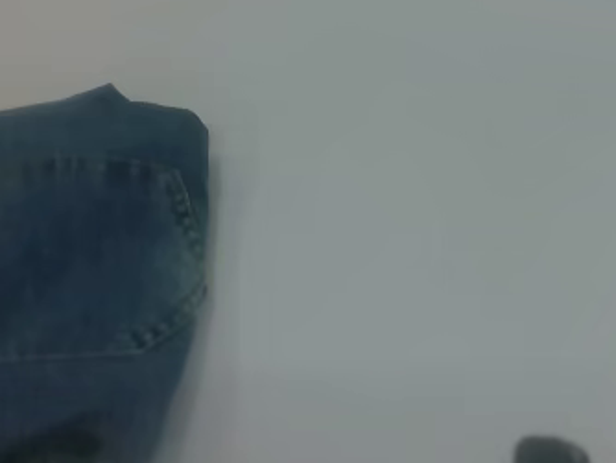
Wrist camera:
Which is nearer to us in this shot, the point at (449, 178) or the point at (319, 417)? point at (319, 417)
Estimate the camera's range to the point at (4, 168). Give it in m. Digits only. 0.549
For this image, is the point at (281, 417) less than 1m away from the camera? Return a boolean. True
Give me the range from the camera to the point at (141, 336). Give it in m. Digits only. 0.493
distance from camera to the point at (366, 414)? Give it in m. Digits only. 0.490
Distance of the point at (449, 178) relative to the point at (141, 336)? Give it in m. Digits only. 0.178
